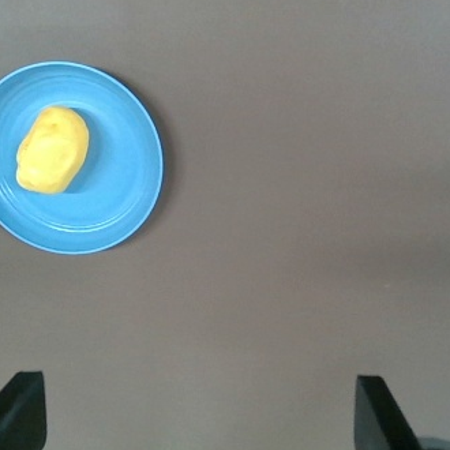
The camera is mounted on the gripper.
Please state how far the potato at (53, 149) has to travel left/right, up/down and forward/back, in directions relative to the camera, to get to the plate at (123, 186).
[1] 54mm to the left, then 34mm down, then 52mm forward [2] 54mm to the right, then 34mm down, then 52mm forward [3] 54mm to the right, then 34mm up, then 52mm forward [4] 54mm to the left, then 34mm up, then 52mm forward
Answer:
2
The potato wider than 100mm?
[1] No [2] Yes
Answer:
1
